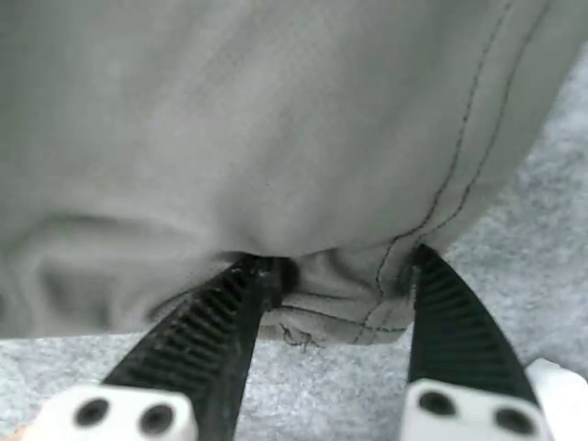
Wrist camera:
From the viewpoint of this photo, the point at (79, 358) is 16.2 cm away.
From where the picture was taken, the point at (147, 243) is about 12.7 cm away.
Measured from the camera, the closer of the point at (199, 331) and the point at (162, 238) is the point at (199, 331).
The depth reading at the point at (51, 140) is 11.6 cm.
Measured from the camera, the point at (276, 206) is 11.2 cm away.
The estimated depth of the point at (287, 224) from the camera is 11.4 cm.
